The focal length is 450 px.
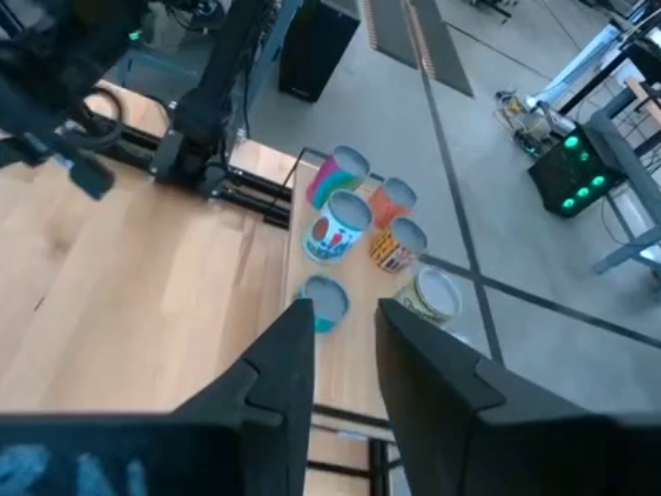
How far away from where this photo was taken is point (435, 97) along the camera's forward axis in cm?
393.5

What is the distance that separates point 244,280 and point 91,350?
0.250 metres

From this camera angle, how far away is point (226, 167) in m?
0.789

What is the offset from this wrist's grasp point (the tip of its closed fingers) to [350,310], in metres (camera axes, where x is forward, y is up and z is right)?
(0.472, -0.064, 0.023)

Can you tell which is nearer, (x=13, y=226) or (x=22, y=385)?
(x=22, y=385)

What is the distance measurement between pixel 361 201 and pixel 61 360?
1.385 feet

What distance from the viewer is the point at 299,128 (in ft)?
8.759

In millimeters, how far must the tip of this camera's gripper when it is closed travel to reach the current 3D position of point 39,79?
318

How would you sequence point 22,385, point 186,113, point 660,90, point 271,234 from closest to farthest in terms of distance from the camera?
point 22,385 → point 186,113 → point 271,234 → point 660,90

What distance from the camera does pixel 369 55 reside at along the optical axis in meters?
3.828

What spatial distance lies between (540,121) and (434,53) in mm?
1258

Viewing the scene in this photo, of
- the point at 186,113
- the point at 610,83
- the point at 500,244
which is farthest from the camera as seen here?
the point at 610,83

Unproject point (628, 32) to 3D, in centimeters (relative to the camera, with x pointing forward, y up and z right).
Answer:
(405.7, 190.5, 262.3)

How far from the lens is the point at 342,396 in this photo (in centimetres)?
50.1

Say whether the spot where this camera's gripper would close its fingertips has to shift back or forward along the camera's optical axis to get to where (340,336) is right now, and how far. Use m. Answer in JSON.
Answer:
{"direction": "forward", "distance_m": 0.440}

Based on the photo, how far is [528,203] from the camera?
3.558m

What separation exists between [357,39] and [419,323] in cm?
427.6

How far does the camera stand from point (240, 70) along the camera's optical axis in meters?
0.634

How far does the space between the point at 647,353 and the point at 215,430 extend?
3.697 m

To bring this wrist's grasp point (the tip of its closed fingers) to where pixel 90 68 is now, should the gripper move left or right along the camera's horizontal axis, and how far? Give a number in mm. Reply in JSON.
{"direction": "left", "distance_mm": 187}

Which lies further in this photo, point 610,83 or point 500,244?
point 610,83

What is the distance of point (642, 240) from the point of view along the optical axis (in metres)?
3.229

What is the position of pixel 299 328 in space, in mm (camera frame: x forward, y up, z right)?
(87, -16, -6)

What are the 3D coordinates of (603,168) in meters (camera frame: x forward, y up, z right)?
(3.402, 0.587, 2.013)

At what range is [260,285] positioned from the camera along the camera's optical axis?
719mm

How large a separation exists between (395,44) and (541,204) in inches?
79.68

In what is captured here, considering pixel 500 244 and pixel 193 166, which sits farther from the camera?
pixel 500 244
